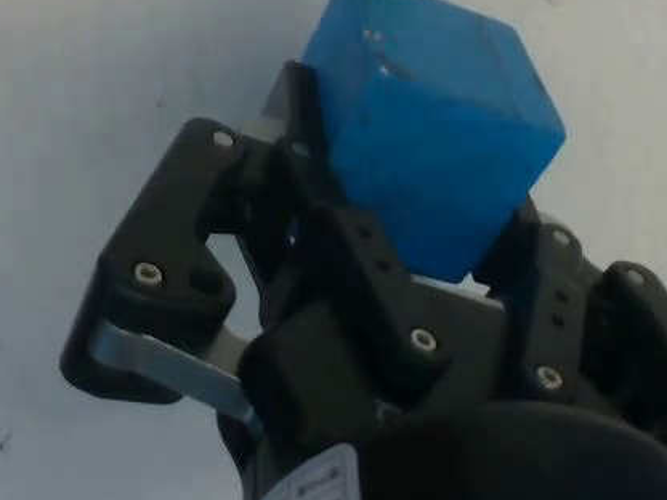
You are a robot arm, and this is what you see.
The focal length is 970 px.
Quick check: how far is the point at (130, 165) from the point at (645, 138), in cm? 21 cm
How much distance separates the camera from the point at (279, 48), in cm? 36 cm
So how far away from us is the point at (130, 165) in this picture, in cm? 39 cm
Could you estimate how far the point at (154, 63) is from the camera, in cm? 36 cm
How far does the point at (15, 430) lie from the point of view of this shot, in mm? 488 mm
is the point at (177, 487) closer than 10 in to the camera no
